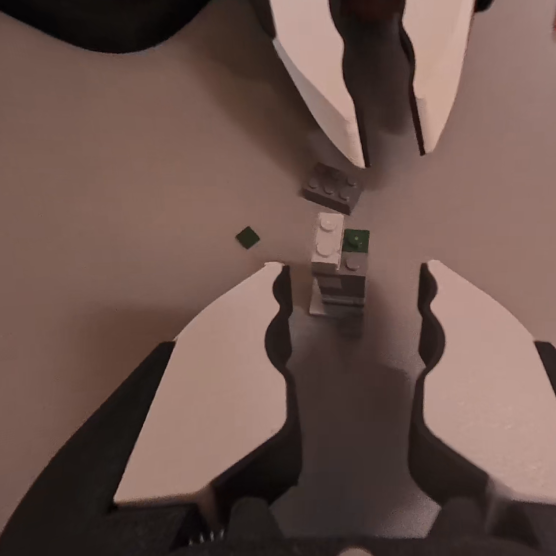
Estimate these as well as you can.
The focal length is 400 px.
<question>Does the point at (171, 446) appear closer to the camera than the point at (210, 310) in this picture? (Y/N)</question>
<answer>Y</answer>
<question>what depth is the point at (16, 421) at
Reply in plain English.</question>
<answer>Relative to the camera, the point at (16, 421) sits at a depth of 191 mm.</answer>
<question>The point at (287, 448) or the point at (477, 33), which one's closer? Reply in plain English.</question>
<answer>For the point at (477, 33) versus the point at (287, 448), closer to the camera is the point at (287, 448).</answer>
<question>What distance is the point at (229, 154) from the camera at? Reply in plain English.</question>
<answer>The point at (229, 154) appears at a camera distance of 218 mm.</answer>
<question>Estimate how far from the lens the point at (175, 85) is. Reply in plain English.</question>
<answer>The depth of the point at (175, 85) is 241 mm.</answer>
